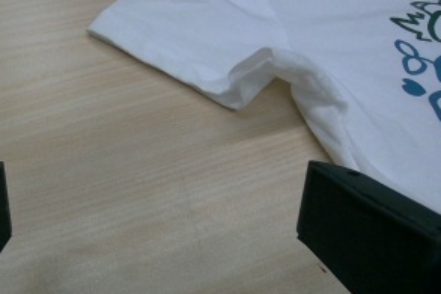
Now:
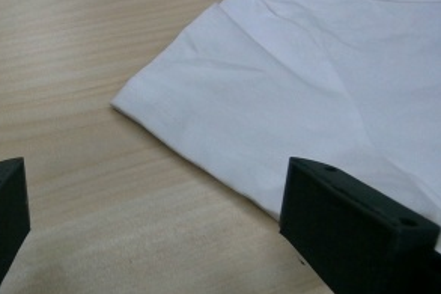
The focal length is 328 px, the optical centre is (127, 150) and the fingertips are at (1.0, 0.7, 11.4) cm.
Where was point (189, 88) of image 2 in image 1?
[149, 16]
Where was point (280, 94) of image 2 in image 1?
[223, 19]
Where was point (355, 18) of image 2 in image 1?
out of view
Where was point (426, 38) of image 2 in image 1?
out of view
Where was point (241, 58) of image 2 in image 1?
out of view
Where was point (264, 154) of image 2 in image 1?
[206, 58]
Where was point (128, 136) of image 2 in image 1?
[100, 52]
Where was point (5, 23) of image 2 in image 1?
out of view
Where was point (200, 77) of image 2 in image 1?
[159, 8]
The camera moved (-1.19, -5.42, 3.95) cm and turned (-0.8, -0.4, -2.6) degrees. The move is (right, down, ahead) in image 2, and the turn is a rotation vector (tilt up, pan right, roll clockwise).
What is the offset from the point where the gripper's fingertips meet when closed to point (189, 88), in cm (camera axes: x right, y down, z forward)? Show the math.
In image 1: (149, 16)
Lens distortion: small
With the camera's turn undone = (149, 16) rotated by (0.8, 0.4, 2.6) degrees = (158, 12)
Parallax in y = 12 − 88 = -76 px
Pixels from centre = 12 − 150 = -138 px
Depth = (focal length × move down − pixels from centre × move ahead) ÷ parallax = (328 × (-5.42) − (-138) × 3.95) ÷ (-76) = (-1777.76 − (-545.1)) ÷ (-76) = -1232.66 ÷ (-76) = 16.2 cm
Right of the camera = (x − centre x) × depth ÷ focal length = (189 − 127) × 16.2 ÷ 328 = 3.1 cm
Down from the camera = (y − centre y) × depth ÷ focal length = (88 − 150) × 16.2 ÷ 328 = -3.1 cm
From the fingertips = (right, down, depth) − fingertips = (3.1, -3.1, 16.2) − (1.0, 0.7, 11.4) = (2.1, -3.8, 4.8) cm
Is that point where the fingertips would close? no
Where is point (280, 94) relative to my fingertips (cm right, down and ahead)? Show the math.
In image 1: (223, 19)
Lens distortion: small
With the camera's turn undone = (223, 19) rotated by (0.8, 0.4, 2.6) degrees = (232, 18)
Parallax in y = 18 − 94 = -76 px
Pixels from centre = 18 − 150 = -132 px
Depth = (focal length × move down − pixels from centre × move ahead) ÷ parallax = (328 × (-5.42) − (-132) × 3.95) ÷ (-76) = (-1777.76 − (-521.4)) ÷ (-76) = -1256.36 ÷ (-76) = 16.5 cm
Right of the camera = (x − centre x) × depth ÷ focal length = (280 − 127) × 16.5 ÷ 328 = 7.7 cm
Down from the camera = (y − centre y) × depth ÷ focal length = (94 − 150) × 16.5 ÷ 328 = -2.8 cm
From the fingertips = (right, down, depth) − fingertips = (7.7, -2.8, 16.5) − (1.0, 0.7, 11.4) = (6.7, -3.5, 5.1) cm
Is that point where the fingertips would close? no
